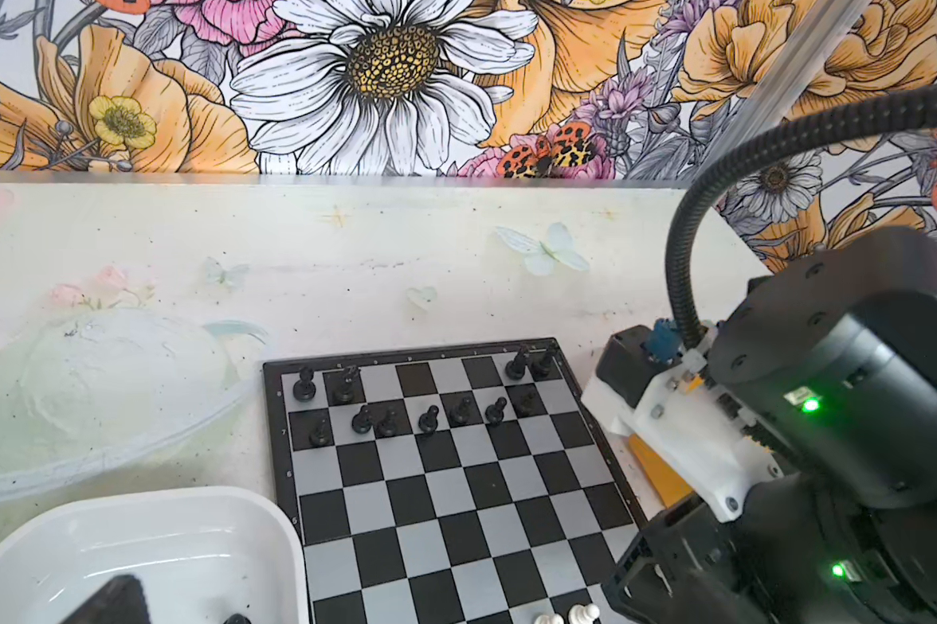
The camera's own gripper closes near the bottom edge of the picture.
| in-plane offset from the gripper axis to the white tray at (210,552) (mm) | left: 127, then down: 203 |
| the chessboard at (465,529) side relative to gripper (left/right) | right |
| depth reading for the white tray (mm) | 346 |
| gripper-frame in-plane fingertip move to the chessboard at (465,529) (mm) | right: 42, then down: 225 |
